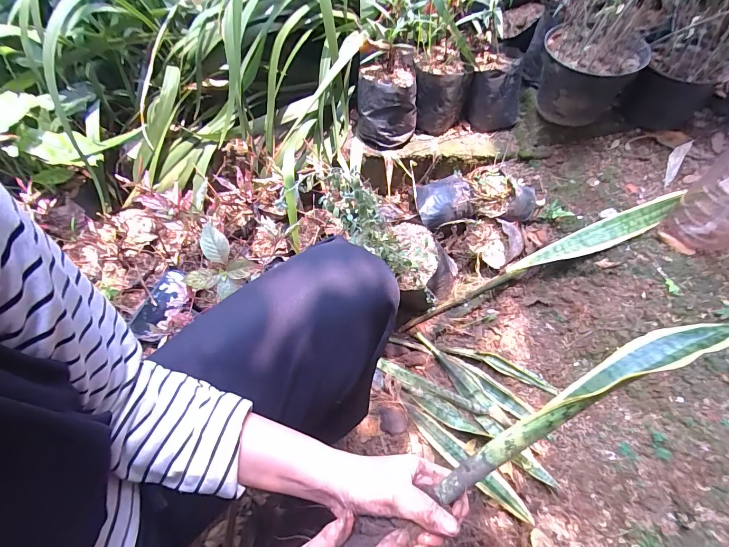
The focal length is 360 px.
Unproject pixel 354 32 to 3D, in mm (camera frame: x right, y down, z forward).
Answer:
(-20, -492, 734)

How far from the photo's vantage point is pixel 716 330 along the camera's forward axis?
30.2cm

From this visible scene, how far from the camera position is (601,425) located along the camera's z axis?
0.59 m

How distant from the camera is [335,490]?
301 mm

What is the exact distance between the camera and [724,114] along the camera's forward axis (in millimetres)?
731

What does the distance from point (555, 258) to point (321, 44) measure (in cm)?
62.5

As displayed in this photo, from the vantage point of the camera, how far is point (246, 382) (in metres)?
0.33

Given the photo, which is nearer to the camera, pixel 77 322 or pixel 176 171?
pixel 77 322

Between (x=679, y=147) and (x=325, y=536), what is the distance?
36.87 inches

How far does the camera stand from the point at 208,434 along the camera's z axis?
312 mm

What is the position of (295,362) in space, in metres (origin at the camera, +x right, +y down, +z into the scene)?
(-0.064, 0.081, 0.329)

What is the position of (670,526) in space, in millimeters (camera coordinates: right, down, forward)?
(419, 347, 492)

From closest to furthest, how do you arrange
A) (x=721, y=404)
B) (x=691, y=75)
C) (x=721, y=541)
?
(x=721, y=541) → (x=721, y=404) → (x=691, y=75)

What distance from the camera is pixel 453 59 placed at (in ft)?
2.46

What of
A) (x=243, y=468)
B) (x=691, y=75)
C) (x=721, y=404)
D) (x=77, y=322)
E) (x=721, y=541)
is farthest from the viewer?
(x=691, y=75)

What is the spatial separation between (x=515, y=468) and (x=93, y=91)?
115.7 centimetres

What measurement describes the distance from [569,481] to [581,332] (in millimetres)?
247

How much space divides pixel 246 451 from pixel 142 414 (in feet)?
0.30

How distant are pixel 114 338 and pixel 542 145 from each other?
2.787 ft

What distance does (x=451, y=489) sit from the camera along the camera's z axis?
0.991 feet

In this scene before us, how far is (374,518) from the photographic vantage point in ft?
0.96

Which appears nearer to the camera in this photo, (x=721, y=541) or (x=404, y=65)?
(x=721, y=541)

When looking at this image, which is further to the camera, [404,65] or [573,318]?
[404,65]
